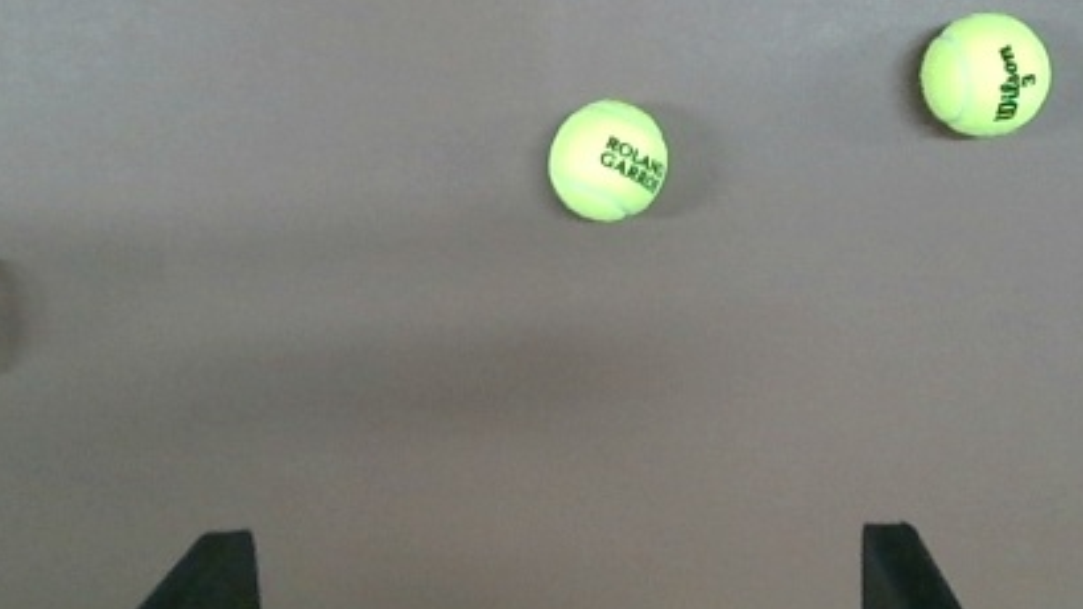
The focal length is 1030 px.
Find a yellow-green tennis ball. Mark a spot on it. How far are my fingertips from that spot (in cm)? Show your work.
Where the fingertips would meet: at (560, 544), depth ≈ 16.4 cm
Yellow-green tennis ball: at (607, 165), depth ≈ 56.2 cm
Forward = object depth - fingertip depth = 56.2 - 16.4 = 39.8 cm
Right of the fingertips ≈ -0.1 cm
Down from the fingertips ≈ -6.3 cm
Straight-line distance = sqrt(forward^2 + right^2 + down^2) = sqrt(39.8^2 + (-0.1)^2 + (-6.3)^2) = 40.3 cm
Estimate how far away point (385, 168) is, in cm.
63.8
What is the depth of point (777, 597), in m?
0.64
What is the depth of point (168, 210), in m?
0.65
